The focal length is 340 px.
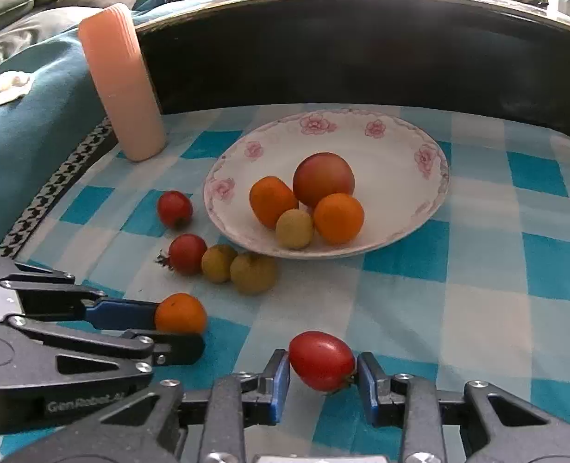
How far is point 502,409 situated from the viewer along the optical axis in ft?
0.216

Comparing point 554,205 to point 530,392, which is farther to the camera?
point 554,205

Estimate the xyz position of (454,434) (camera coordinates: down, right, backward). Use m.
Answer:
(0.088, 0.074, -0.119)

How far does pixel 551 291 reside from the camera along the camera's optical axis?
0.567 feet

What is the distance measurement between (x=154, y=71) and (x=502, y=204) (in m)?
0.453

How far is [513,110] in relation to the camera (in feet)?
0.963

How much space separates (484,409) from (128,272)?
26.3cm

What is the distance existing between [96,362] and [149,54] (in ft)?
1.421

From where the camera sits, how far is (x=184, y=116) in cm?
45.5

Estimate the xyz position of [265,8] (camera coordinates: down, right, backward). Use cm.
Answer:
(-23.9, -2.7, -31.1)

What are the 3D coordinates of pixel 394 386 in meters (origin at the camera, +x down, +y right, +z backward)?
(0.048, 0.034, -0.095)

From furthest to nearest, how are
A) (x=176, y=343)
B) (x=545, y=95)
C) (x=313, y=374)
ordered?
1. (x=545, y=95)
2. (x=176, y=343)
3. (x=313, y=374)

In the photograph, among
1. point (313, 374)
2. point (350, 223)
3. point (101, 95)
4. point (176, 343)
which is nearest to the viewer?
point (313, 374)

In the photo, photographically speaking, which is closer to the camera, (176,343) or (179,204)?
(176,343)

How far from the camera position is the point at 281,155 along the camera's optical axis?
1.018ft

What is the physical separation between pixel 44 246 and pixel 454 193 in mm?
405

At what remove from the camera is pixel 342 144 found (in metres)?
0.308

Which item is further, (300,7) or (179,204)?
(300,7)

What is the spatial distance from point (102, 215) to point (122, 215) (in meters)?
0.031

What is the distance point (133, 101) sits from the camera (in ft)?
1.101

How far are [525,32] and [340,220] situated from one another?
10.46 inches

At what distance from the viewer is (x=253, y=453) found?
0.489ft

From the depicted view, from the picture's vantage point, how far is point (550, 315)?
0.162 m
